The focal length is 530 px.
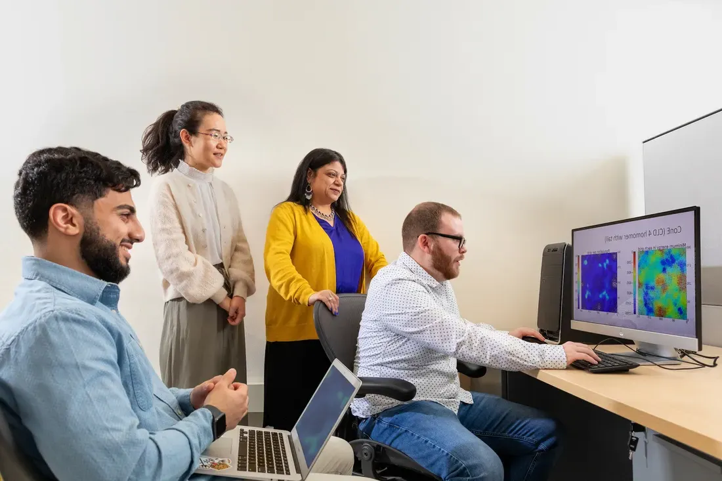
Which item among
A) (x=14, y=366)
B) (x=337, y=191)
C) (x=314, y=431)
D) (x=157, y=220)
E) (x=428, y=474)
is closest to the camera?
(x=14, y=366)

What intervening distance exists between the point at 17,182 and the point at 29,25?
6.56 feet

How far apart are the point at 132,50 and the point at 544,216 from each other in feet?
7.44

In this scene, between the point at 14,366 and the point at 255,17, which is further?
the point at 255,17

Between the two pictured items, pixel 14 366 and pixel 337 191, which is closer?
pixel 14 366

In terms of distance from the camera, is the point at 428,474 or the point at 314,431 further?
the point at 428,474

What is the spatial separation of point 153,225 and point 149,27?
3.70 ft

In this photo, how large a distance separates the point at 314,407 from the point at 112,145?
1881 mm

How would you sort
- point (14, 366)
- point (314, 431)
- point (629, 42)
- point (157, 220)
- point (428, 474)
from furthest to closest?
1. point (629, 42)
2. point (157, 220)
3. point (428, 474)
4. point (314, 431)
5. point (14, 366)

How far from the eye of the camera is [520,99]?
290cm

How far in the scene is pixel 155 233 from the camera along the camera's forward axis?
2094 mm

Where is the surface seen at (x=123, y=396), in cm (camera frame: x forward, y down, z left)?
(88, 26, 39)

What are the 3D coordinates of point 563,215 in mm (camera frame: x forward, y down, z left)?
(2895, -135, -1097)

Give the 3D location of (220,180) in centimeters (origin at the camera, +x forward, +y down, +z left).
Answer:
(243, -27, 64)

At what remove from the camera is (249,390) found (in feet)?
8.41

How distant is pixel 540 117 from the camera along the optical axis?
2.91 meters

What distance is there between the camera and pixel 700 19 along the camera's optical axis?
119 inches

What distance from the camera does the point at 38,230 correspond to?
102cm

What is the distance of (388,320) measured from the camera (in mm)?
1711

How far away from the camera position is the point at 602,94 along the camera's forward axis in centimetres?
295

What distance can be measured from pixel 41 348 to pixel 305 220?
163 cm

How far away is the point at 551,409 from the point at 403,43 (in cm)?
191

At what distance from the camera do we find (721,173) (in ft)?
7.84
